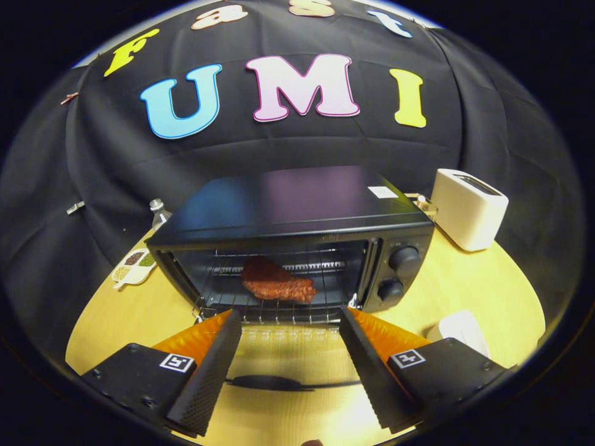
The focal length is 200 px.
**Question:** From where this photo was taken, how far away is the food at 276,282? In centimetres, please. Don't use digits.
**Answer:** Twenty-four centimetres.

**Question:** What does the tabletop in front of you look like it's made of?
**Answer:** It looks like light-coloured wood or a wood-effect laminate.

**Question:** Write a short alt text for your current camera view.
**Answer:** Gripper facing an open toaster oven with a drumstick inside

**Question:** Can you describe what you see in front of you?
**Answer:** A black toaster oven stands open on a light table, with a reddish-brown drumstick on the rack inside. A white appliance sits to its right, and a small divided dish and a little bottle are to its left. Behind it hangs a dark cloth with colourful letters on it, and my two gripper fingers reach in from the bottom.

